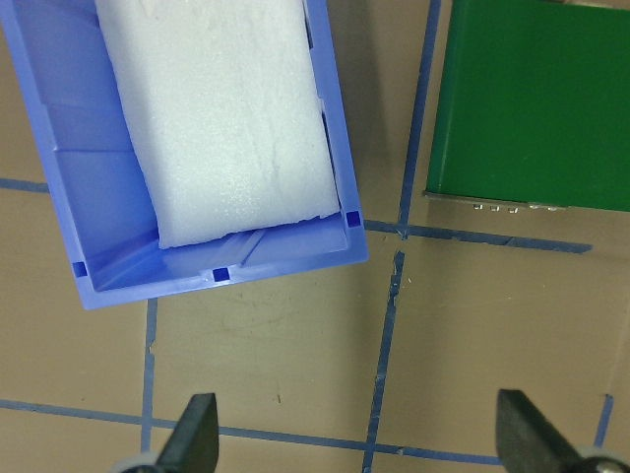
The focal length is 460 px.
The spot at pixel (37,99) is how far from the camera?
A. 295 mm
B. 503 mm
A
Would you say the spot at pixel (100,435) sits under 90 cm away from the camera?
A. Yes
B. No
A
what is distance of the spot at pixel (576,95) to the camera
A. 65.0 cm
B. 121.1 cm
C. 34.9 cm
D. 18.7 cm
C
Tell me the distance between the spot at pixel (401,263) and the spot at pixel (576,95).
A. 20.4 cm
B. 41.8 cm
A
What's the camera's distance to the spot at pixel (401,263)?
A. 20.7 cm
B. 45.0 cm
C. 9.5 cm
B
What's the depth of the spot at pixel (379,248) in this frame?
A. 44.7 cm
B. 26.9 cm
A
